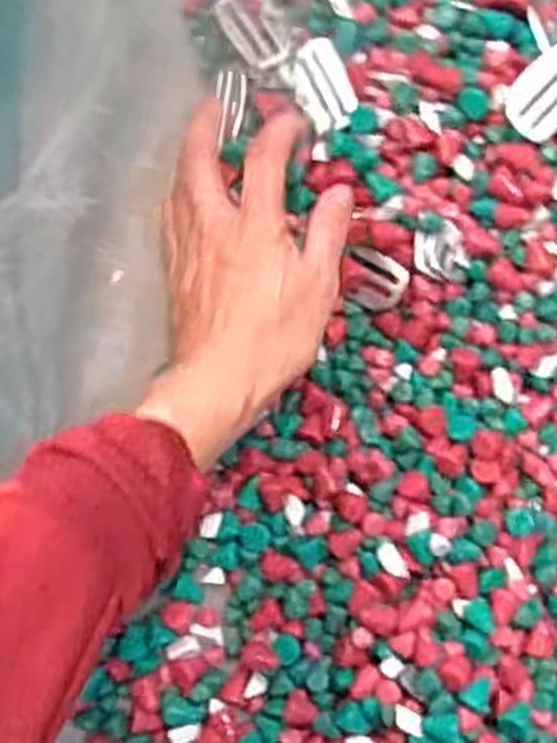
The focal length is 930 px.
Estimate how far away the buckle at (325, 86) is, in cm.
47.1
